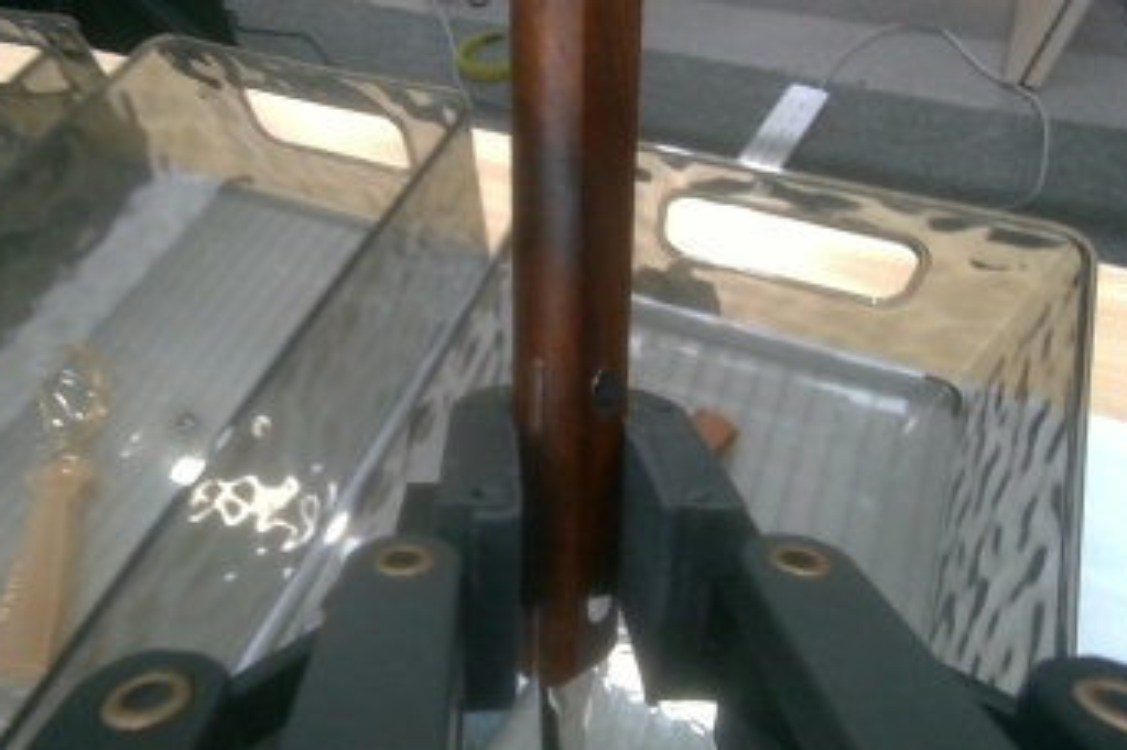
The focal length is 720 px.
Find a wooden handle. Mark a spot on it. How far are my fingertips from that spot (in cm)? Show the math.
Where the fingertips would meet: at (554, 439), depth ≈ 11.2 cm
Wooden handle: at (24, 629), depth ≈ 24.0 cm
Forward = object depth − fingertip depth = 24.0 − 11.2 = 12.8 cm
Right of the fingertips ≈ -16.8 cm
Down from the fingertips ≈ 7.2 cm
Straight-line distance = √(forward² + right² + down²) = √(12.8² + (-16.8)² + 7.2²) = 22.3 cm
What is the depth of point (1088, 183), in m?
1.230
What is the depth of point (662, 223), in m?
0.259
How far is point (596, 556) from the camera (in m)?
0.089
